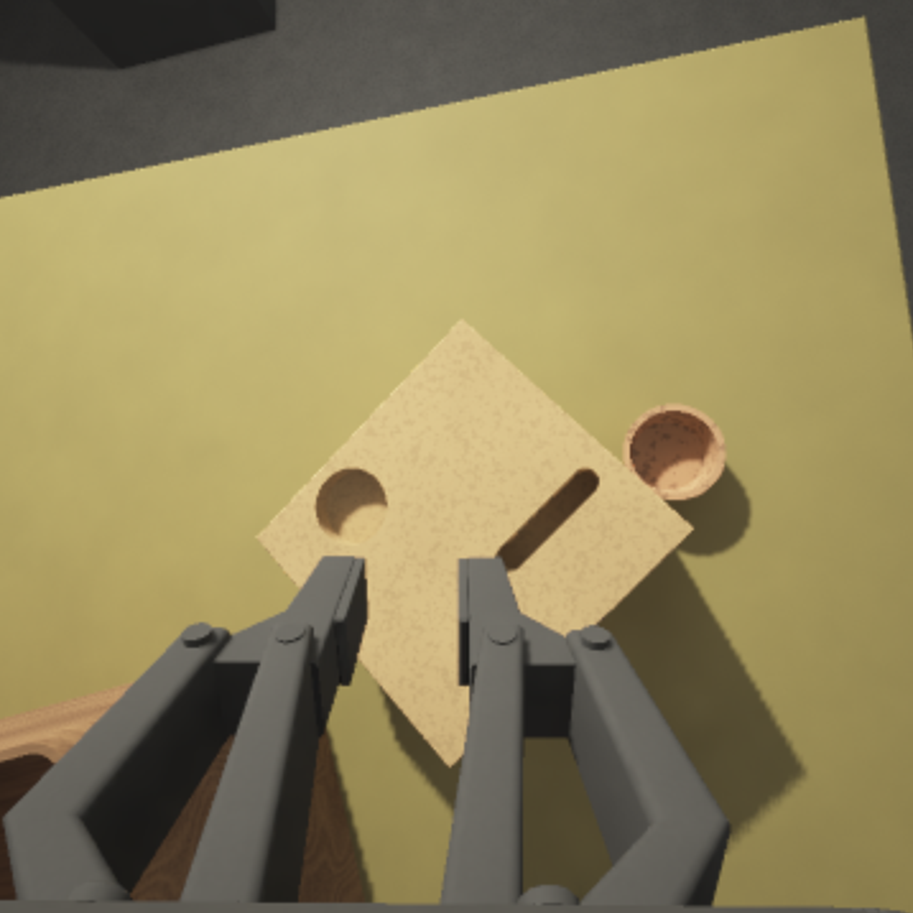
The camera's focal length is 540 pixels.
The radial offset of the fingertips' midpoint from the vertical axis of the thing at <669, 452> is 9.2 cm.
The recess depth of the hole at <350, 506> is 1.0 cm.
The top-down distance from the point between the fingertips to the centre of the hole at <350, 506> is 5.6 cm.
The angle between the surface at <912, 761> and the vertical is 90°.
